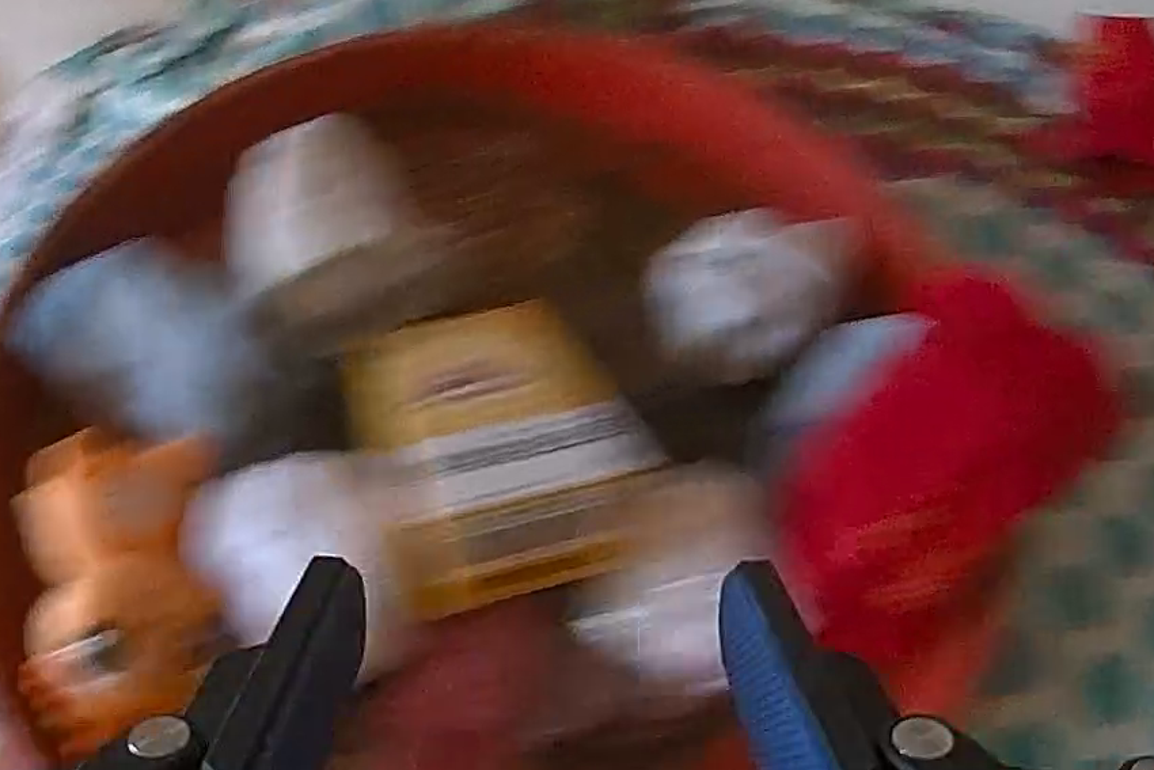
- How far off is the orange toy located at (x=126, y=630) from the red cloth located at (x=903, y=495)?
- 18.1cm
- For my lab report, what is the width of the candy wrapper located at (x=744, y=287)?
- 6.2cm
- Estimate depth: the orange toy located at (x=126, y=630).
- 17.3cm
